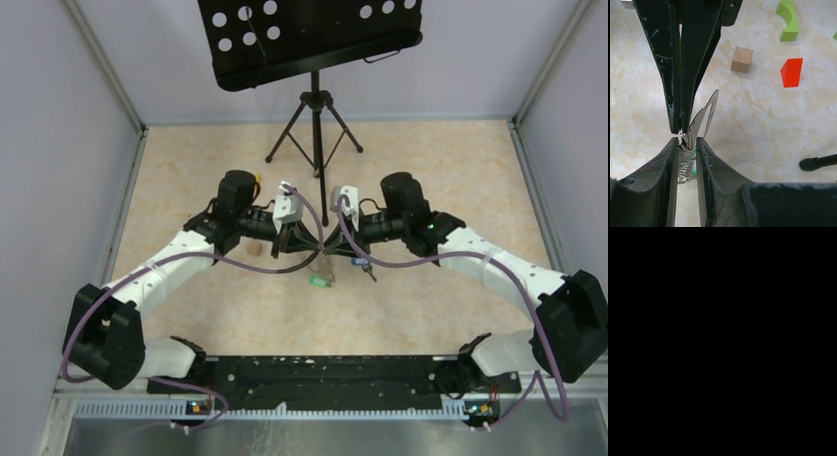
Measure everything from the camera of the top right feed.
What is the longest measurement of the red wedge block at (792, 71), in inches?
Somewhere around 1.9 inches.
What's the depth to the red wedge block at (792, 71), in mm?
It's about 340 millimeters away.
